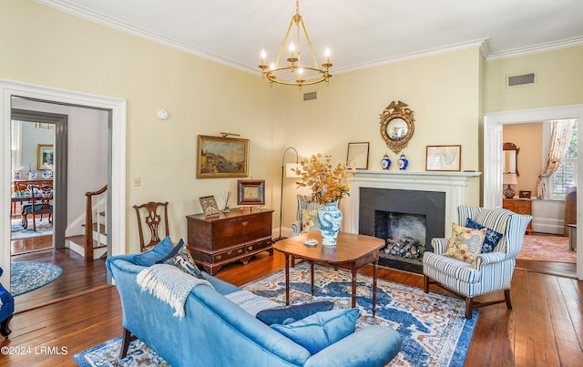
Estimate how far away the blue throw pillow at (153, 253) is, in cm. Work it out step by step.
Endpoints: (135, 263), (171, 241)
Real size ≈ 33.2 cm
Apparent size = √((171 - 135)² + (263 - 241)²) = 42 px
Focal length ≈ 310 px
Distance from the camera = focal length × real size / apparent size = 310 × 33.2 / 42 = 245.0 cm
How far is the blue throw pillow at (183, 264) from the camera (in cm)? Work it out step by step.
Endpoints: (163, 261), (203, 278)
Real size ≈ 32.5 cm
Apparent size = √((203 - 163)² + (278 - 261)²) = 43 px
Distance from the camera = focal length × real size / apparent size = 310 × 32.5 / 43 = 234.3 cm
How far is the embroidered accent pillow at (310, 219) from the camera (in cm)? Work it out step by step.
Endpoints: (309, 209), (309, 232)
Real size ≈ 35.8 cm
Apparent size = 232 - 209 = 23 px
Distance from the camera = focal length × real size / apparent size = 310 × 35.8 / 23 = 482.5 cm
